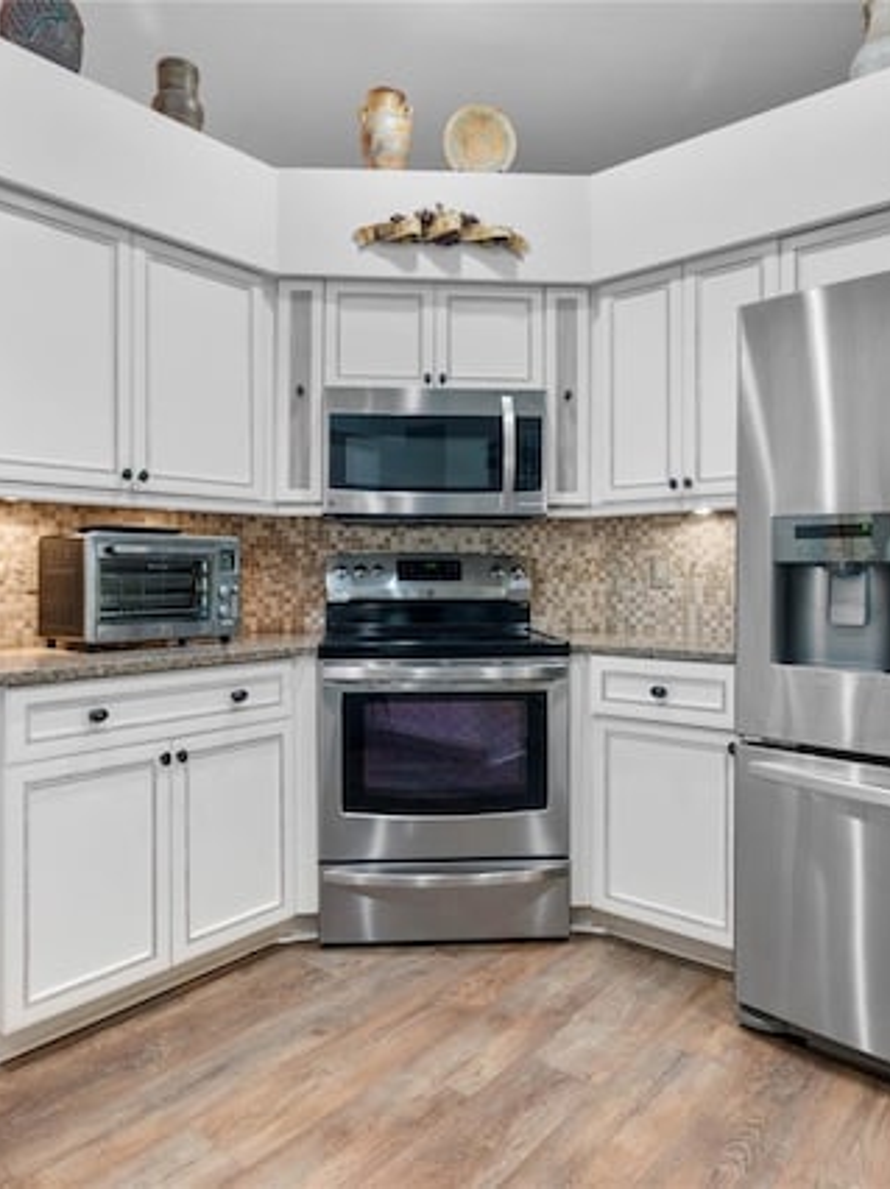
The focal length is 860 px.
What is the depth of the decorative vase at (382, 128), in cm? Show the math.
Edge pixels: (386, 85), (386, 170)
Physical span ~ 29.0 cm
Span in pixels = 170 - 85 = 85 px
Distance = focal length * physical span / span in pixels = 860 * 29.0 / 85 = 293.4 cm
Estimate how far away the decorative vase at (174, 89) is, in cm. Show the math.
Edge pixels: (178, 56), (178, 122)
Physical span ~ 21.2 cm
Span in pixels = 122 - 56 = 66 px
Distance = focal length * physical span / span in pixels = 860 * 21.2 / 66 = 276.2 cm
